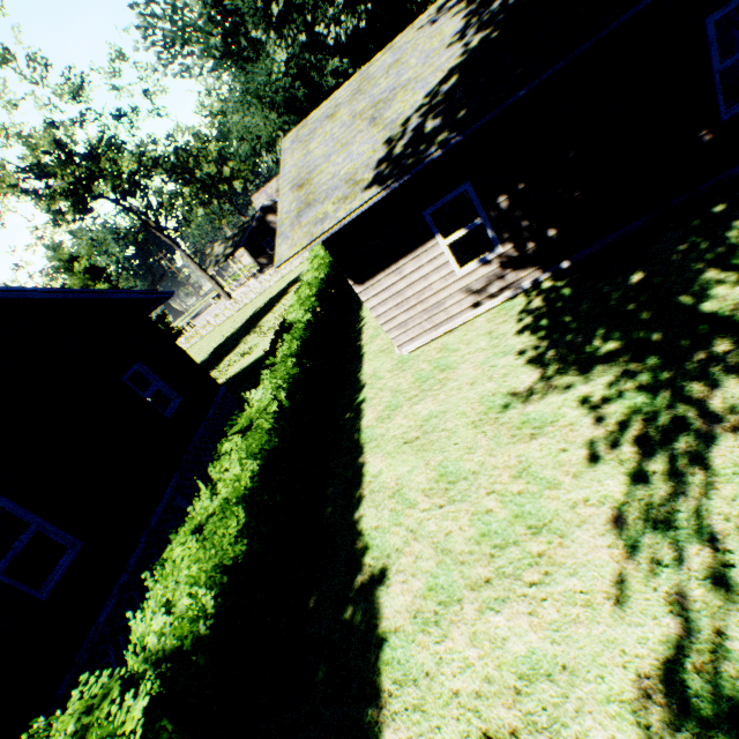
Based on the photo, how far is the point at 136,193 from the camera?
30.5 metres

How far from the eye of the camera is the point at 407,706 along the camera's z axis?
12.1ft

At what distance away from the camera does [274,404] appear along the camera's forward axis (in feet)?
23.7

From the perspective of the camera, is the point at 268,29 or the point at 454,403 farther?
the point at 268,29

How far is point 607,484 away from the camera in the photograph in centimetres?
412

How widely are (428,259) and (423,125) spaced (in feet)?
8.02

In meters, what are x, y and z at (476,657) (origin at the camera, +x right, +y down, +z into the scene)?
(1.05, 2.84, 3.64)

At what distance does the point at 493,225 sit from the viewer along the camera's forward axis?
295 inches

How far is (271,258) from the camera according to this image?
44500 mm

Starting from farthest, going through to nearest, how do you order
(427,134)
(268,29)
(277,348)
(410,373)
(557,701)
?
(268,29) > (277,348) > (410,373) > (427,134) > (557,701)

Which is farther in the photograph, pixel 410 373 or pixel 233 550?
pixel 410 373

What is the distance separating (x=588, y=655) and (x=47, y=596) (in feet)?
24.9

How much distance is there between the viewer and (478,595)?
4.06 metres

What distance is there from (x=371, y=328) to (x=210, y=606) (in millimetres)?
9094

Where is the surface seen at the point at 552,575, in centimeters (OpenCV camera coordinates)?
(187, 211, 378)

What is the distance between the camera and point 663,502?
145 inches

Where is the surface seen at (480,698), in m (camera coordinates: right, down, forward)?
(1.02, 3.01, 3.39)

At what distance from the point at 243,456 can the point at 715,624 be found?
5794mm

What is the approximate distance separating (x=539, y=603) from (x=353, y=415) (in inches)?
215

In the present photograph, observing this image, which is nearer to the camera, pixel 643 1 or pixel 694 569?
pixel 694 569

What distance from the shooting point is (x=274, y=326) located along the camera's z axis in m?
21.4

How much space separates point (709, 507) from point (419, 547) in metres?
3.11

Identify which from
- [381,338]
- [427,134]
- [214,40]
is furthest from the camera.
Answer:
[214,40]
